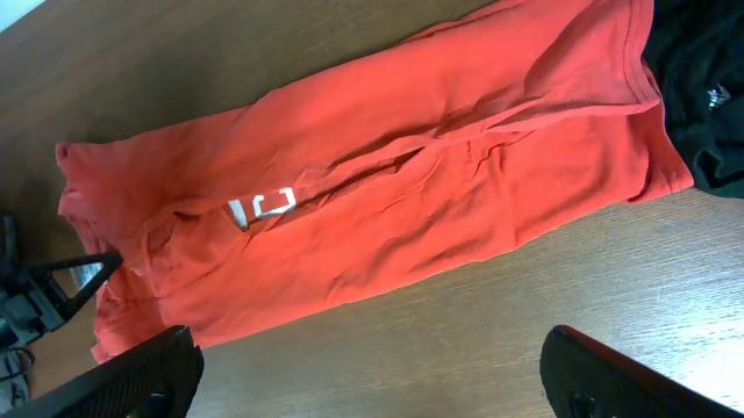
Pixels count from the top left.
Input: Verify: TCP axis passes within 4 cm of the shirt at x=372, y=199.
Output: no
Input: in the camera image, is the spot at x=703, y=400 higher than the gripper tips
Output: no
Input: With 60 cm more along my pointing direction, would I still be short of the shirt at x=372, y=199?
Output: no
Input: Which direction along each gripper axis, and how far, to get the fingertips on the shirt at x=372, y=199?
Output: right: 0.2 cm / down: 7.9 cm / forward: 27.7 cm
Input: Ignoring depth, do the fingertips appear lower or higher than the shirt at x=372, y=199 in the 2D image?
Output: lower
